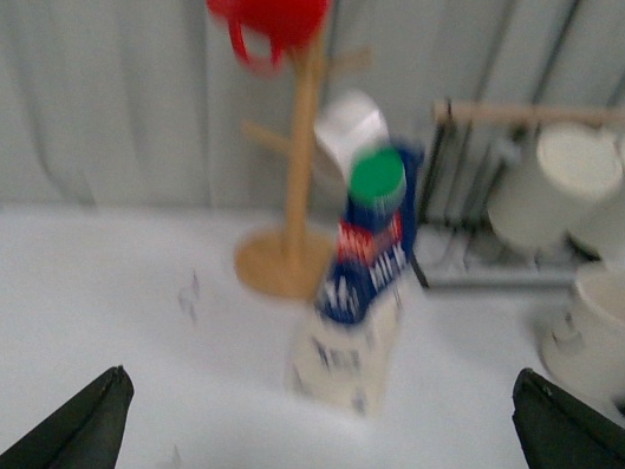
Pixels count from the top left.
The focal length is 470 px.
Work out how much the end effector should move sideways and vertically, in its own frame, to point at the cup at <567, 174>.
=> Right 24.7 cm, down 5.8 cm.
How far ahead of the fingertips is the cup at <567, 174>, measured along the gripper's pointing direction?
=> 31.1 cm.
